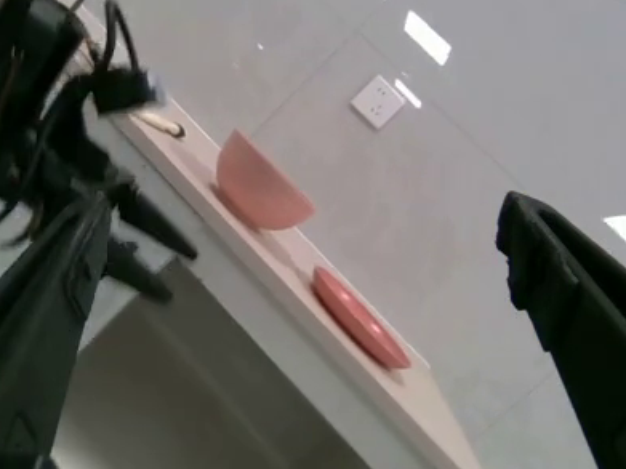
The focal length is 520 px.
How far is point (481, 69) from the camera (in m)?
1.080
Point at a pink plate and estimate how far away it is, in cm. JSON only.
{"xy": [349, 317], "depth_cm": 57.6}
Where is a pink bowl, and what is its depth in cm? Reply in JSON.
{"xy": [268, 204], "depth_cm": 59.9}
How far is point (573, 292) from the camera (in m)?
0.095
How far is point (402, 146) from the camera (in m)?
1.107
